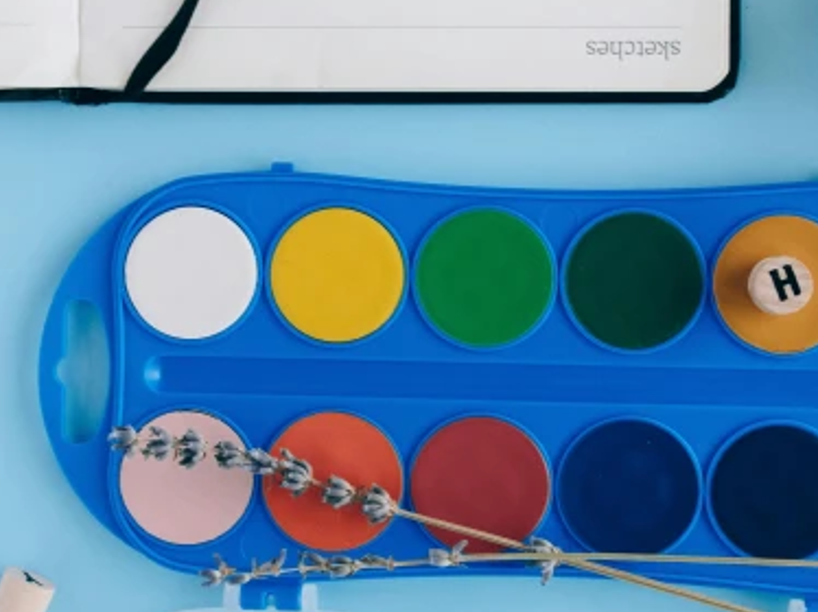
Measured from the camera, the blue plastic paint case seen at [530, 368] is 0.344 m away.
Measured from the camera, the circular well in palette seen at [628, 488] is 0.341 m away.
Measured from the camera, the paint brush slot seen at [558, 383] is 0.344 m away.
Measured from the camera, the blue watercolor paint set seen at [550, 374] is 0.344 m away.
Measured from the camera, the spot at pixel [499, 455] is 0.342 m away.
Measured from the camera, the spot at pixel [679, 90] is 0.345 m away.
